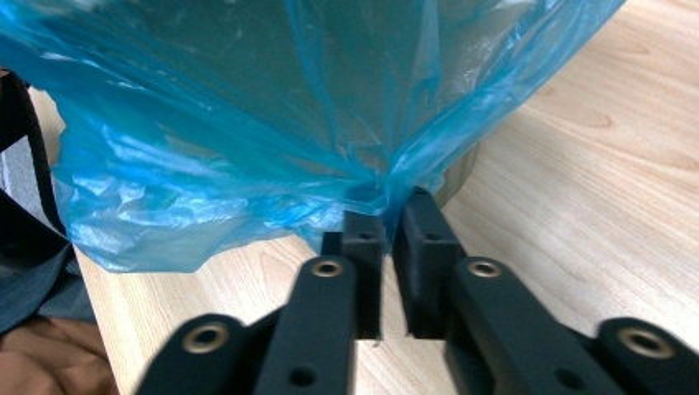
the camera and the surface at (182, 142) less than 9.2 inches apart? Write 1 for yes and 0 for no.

1

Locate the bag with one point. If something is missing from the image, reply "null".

(248, 140)

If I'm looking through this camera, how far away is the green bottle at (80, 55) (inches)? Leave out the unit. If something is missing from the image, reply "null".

null

